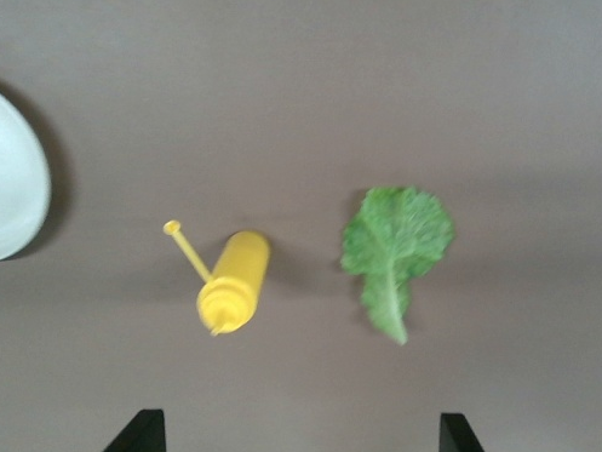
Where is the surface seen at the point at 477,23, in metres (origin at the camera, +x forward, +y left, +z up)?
(0.454, -0.173, 0.197)

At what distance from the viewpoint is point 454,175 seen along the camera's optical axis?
1.625 feet

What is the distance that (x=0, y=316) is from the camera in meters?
0.560

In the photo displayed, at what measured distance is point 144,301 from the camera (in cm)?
54.9

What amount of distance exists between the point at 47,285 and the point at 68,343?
75 millimetres

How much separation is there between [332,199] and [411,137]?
0.105m

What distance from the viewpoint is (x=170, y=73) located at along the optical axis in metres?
0.478

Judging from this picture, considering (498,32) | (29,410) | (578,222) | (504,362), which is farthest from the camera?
(29,410)

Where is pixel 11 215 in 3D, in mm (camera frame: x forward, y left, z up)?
(516, 304, 11)

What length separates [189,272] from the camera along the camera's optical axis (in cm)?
53.7

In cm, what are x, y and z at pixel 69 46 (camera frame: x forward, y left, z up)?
(47.5, 22.0, 17.1)

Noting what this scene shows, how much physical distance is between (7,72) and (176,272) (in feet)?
0.829

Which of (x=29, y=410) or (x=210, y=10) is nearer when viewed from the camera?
(x=210, y=10)

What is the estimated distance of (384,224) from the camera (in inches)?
19.41

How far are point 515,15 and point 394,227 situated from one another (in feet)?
0.781

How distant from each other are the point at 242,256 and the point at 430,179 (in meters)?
0.215

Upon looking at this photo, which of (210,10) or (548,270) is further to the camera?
(548,270)

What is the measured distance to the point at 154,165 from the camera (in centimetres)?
50.4

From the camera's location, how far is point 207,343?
1.845 ft

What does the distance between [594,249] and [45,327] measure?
64.5cm

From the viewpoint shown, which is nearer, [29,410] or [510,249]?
[510,249]

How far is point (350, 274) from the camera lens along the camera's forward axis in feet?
1.746

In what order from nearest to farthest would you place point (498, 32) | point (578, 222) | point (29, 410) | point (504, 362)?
point (498, 32), point (578, 222), point (504, 362), point (29, 410)
